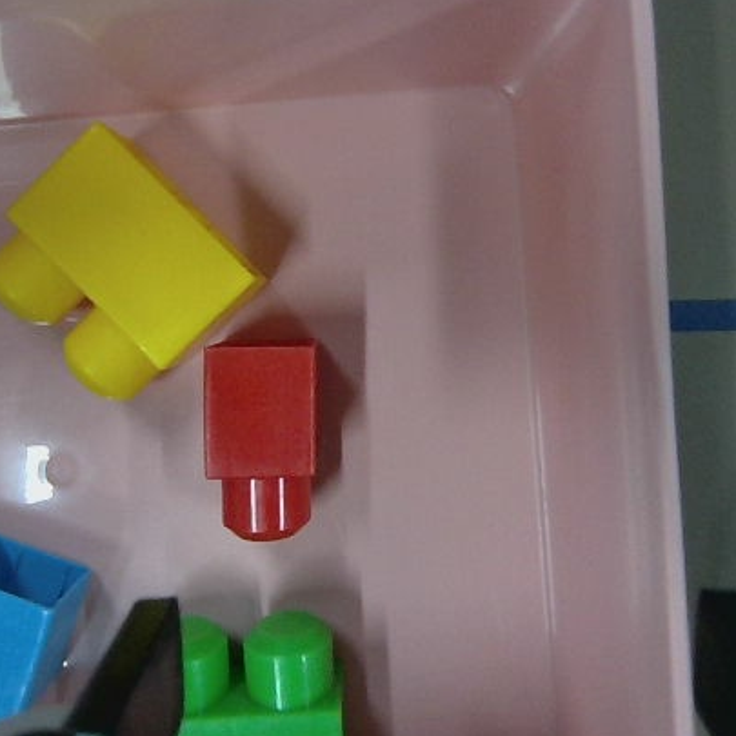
> What is the current distance between the fingertips and the green block near (271, 695) (centimetres)? No need to be exact. Write numbers in words.
Eleven centimetres
> What is the current distance between the fingertips and the red block near (260, 382) (centimetres)? No need to be exact. Write numbers in words.
Ten centimetres
> What is the current distance between the fingertips and the yellow two-stud block near (109, 235) (centimetres)? No need to be exact. Write numbers in words.
Fourteen centimetres
